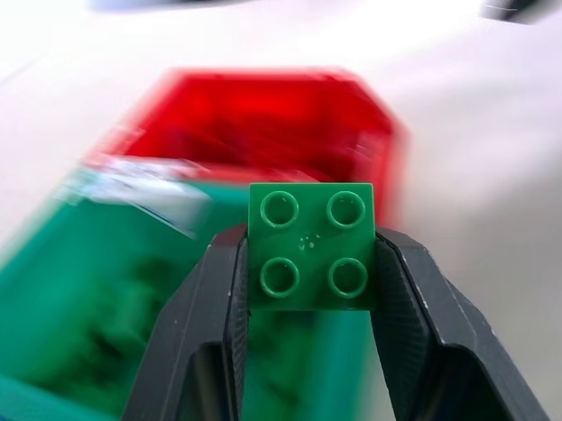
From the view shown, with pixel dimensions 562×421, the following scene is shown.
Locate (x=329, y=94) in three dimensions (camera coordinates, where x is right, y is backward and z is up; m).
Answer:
(0.034, -0.249, 0.081)

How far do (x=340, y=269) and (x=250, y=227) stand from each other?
0.024m

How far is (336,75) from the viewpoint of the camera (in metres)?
0.245

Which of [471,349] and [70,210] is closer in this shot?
[471,349]

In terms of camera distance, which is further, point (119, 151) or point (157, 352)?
point (119, 151)

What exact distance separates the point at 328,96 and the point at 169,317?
0.221m

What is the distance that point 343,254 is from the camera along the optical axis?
84mm

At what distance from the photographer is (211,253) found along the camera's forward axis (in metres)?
0.074

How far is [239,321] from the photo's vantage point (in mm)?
66

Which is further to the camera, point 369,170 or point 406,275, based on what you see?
point 369,170

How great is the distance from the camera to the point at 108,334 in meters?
0.179

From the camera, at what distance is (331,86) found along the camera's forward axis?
246 millimetres

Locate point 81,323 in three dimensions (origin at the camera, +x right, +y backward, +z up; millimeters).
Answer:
(-102, -181, -58)

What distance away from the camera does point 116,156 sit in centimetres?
21.3

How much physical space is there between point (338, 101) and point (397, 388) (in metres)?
0.214

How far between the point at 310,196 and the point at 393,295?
3.0 cm

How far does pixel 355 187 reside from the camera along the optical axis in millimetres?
86

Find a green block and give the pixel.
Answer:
[309,247]
